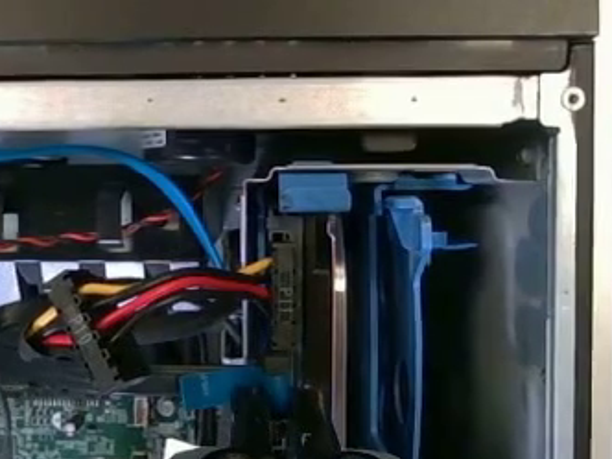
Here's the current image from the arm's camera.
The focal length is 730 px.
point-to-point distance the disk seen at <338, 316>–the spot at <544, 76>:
7 cm.
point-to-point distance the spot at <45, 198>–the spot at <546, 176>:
14 cm.
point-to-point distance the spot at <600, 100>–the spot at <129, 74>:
25 cm.
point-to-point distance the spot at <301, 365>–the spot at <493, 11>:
9 cm.
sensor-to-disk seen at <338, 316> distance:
18 cm.
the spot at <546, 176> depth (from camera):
17 cm.
